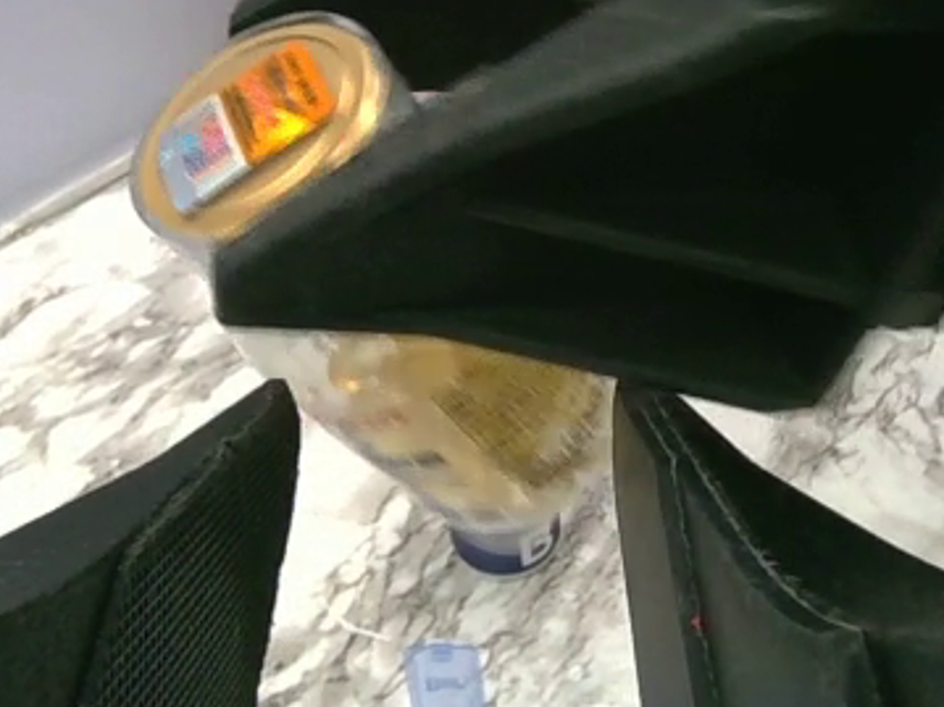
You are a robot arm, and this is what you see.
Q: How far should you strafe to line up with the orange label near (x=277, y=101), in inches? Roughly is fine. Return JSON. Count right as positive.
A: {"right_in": -1}
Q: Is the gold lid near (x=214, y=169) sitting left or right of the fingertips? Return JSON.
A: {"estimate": "left"}
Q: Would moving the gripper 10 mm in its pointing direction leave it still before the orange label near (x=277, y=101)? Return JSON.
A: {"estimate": true}
